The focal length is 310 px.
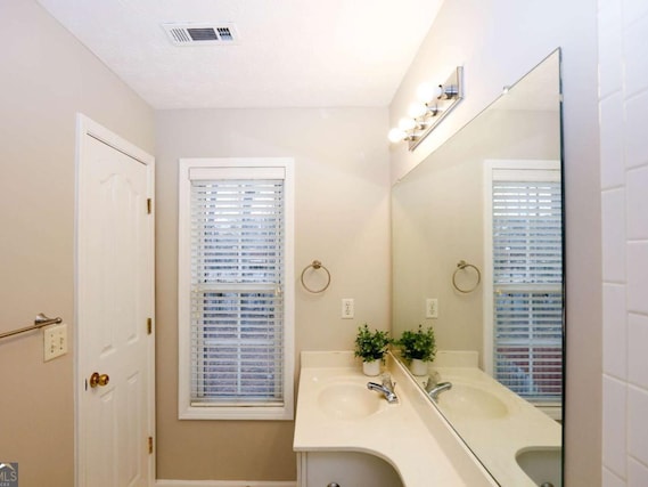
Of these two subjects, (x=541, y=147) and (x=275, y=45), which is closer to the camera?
(x=541, y=147)

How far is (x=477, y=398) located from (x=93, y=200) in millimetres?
1733

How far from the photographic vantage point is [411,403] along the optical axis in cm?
149

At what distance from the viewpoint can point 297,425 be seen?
1.31 meters

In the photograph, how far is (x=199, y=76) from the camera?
5.34ft

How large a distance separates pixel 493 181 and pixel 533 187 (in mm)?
162

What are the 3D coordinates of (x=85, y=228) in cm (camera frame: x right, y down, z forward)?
(-106, -7, 133)

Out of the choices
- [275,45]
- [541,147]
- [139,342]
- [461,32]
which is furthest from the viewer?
[139,342]

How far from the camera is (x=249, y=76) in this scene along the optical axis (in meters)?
1.64

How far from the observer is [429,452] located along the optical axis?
3.78 feet

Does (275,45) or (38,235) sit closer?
(38,235)

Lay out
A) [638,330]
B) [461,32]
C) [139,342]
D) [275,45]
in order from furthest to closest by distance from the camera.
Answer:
1. [139,342]
2. [275,45]
3. [461,32]
4. [638,330]

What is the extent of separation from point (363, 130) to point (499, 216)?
1339 mm

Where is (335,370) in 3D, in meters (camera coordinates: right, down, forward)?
(0.07, 0.79, 1.93)

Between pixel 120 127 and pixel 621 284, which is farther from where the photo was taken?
pixel 120 127

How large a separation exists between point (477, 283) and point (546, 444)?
1.36 ft

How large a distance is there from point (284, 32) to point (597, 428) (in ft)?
5.18

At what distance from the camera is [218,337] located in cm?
197

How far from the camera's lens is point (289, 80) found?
1.68m

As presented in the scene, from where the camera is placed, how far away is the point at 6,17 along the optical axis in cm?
98

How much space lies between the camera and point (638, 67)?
1.60 feet

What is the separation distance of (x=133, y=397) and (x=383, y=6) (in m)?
2.29

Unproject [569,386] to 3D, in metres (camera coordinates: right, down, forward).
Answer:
(0.49, 0.28, 0.64)
